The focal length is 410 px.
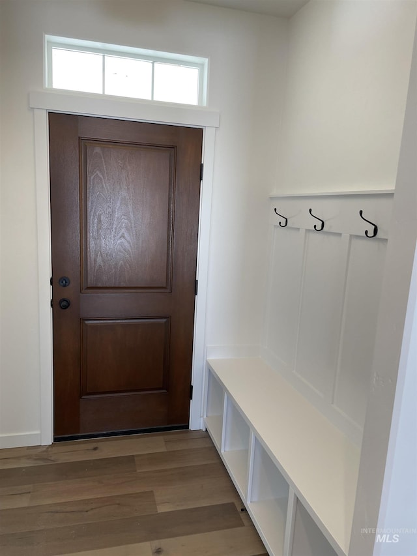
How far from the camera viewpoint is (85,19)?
7.30ft

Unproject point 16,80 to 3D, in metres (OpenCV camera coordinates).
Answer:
(-1.03, -1.06, 2.19)

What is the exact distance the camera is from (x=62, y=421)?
2.56 meters

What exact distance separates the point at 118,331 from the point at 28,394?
0.65m

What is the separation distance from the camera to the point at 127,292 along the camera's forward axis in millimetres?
2543

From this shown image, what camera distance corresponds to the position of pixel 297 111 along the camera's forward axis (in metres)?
2.39

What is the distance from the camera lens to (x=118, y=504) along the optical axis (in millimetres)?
2057

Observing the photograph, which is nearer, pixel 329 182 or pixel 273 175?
pixel 329 182

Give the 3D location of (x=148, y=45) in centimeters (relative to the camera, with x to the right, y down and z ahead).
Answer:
(-34, -133, 233)

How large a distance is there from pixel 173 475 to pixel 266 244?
1512 mm

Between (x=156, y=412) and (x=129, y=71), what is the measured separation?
2145 millimetres

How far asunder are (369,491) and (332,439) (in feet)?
2.44

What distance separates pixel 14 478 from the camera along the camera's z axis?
7.28ft

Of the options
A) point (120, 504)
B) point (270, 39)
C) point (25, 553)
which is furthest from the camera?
point (270, 39)

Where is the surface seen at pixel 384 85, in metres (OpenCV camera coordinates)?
(0.73, -0.79, 1.68)

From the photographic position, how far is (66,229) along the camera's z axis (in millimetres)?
2383

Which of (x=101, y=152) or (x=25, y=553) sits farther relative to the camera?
(x=101, y=152)

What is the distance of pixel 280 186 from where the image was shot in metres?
2.58

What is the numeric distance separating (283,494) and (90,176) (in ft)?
6.66

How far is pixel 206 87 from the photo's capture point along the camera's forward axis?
246 cm

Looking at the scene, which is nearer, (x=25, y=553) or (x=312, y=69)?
(x=25, y=553)

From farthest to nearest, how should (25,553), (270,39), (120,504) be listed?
(270,39)
(120,504)
(25,553)

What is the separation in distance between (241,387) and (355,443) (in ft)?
2.36
